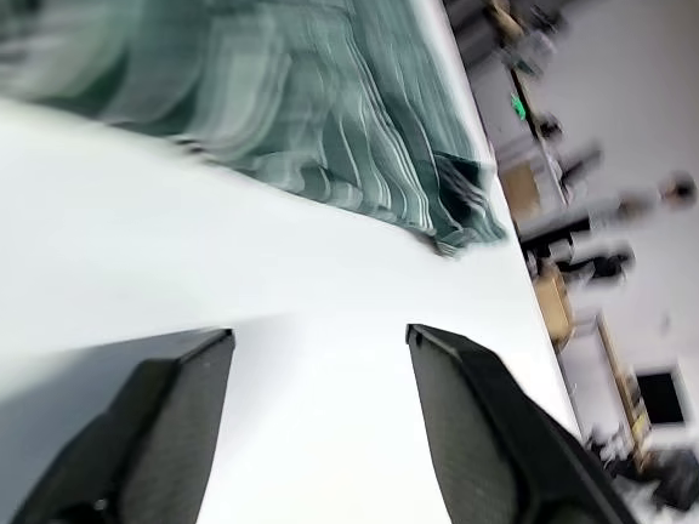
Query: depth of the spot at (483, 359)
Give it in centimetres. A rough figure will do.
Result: about 7 centimetres
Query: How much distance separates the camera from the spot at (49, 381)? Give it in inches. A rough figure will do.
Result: about 3 inches
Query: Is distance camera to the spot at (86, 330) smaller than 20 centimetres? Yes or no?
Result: yes
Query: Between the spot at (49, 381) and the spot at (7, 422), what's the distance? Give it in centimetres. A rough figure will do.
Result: about 1 centimetre
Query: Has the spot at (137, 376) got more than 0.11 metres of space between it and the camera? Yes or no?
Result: no
